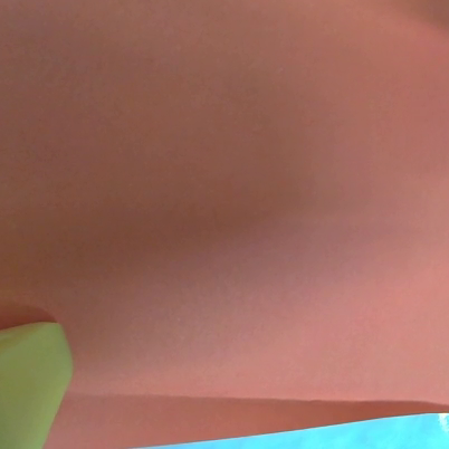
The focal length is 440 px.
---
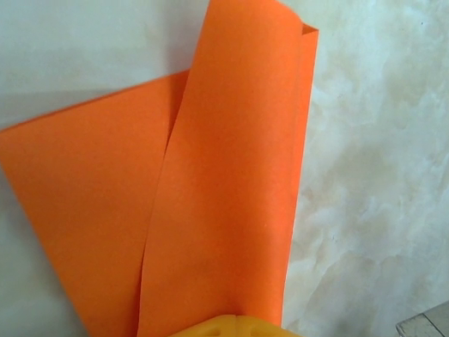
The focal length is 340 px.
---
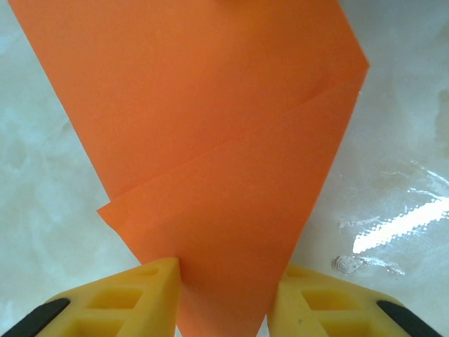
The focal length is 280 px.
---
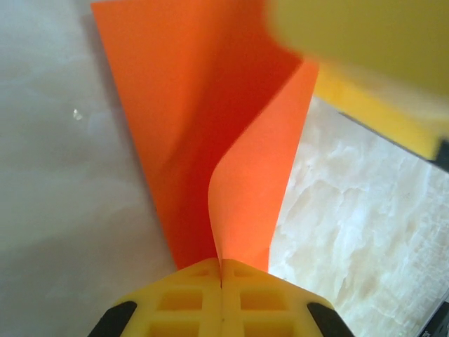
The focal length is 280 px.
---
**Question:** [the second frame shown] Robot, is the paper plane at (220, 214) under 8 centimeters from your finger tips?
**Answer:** yes

